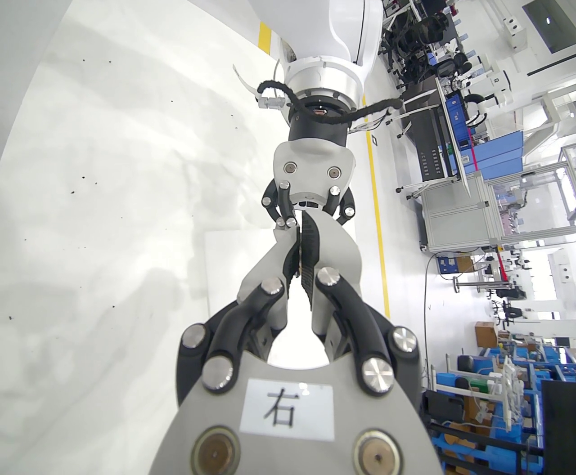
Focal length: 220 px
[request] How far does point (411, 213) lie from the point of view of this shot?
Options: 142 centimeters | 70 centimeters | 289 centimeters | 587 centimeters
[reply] 289 centimeters
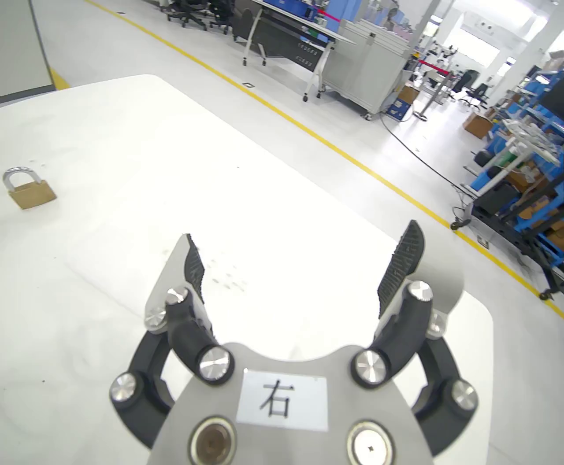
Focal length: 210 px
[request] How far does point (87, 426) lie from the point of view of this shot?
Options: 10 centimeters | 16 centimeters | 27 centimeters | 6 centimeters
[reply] 16 centimeters
